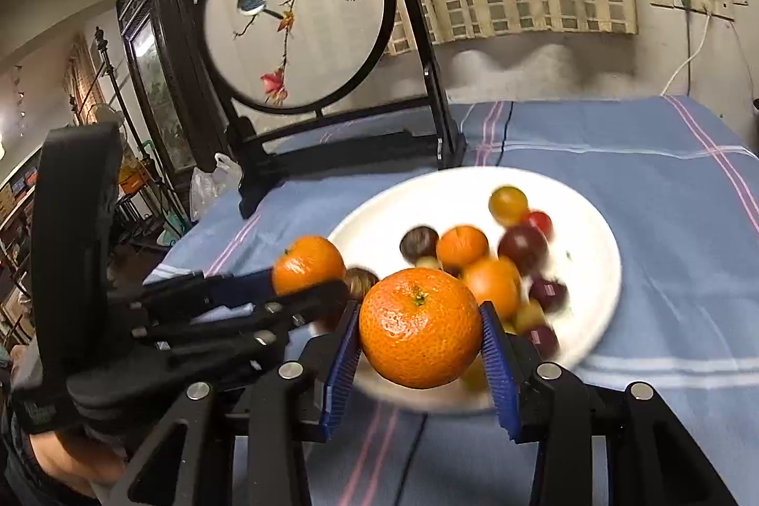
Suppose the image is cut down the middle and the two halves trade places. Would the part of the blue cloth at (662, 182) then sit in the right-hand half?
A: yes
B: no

B: no

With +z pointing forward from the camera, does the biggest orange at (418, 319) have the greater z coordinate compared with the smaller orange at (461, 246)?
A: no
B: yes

A: no

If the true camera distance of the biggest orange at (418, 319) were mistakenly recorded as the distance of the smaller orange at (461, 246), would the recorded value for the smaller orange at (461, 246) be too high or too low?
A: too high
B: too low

B: too low

